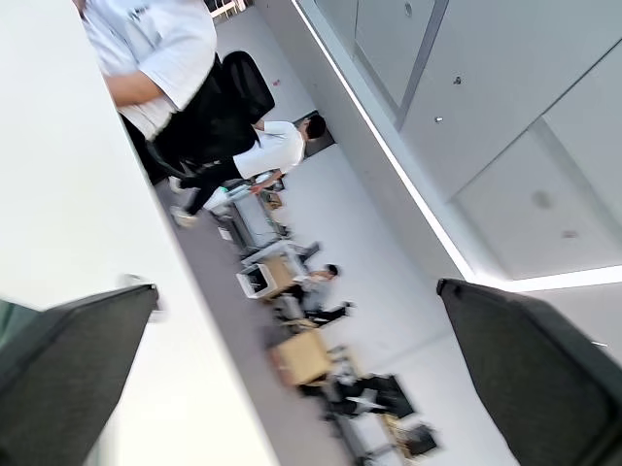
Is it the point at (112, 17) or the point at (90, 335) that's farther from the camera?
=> point at (112, 17)
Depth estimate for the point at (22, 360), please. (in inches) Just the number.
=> 2.0
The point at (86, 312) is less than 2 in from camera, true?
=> No.
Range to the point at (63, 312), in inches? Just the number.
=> 2.5
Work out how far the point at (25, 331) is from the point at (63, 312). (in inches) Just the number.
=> 0.3
